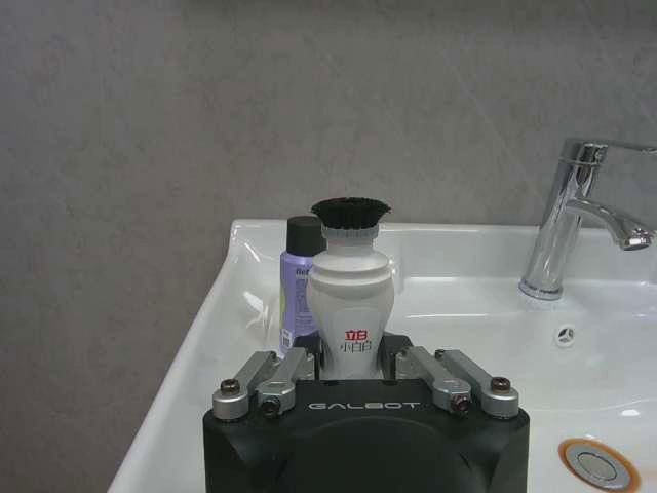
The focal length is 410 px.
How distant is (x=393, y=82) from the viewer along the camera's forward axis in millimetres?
487

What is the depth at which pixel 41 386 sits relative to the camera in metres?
0.596

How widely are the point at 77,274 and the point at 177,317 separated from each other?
5.56 inches

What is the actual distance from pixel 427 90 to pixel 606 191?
29.4cm

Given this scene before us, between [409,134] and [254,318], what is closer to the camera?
[254,318]

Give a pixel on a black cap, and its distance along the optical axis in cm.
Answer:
(305, 236), 32.6 cm

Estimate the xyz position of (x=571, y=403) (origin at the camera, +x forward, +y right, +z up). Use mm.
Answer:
(471, 283, -179)

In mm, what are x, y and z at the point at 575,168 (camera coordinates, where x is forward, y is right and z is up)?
(445, 272, 91)

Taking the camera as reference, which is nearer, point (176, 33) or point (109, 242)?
point (176, 33)

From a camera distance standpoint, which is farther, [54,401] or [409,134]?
[54,401]

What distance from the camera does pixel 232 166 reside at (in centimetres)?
50.6

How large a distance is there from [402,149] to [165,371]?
465 millimetres

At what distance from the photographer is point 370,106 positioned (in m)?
0.494

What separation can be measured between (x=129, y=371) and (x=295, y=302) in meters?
0.397

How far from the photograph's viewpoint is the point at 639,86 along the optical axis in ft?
1.678

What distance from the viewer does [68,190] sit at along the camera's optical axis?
0.501m

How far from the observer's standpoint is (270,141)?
499 millimetres

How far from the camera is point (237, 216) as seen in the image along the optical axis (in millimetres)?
528
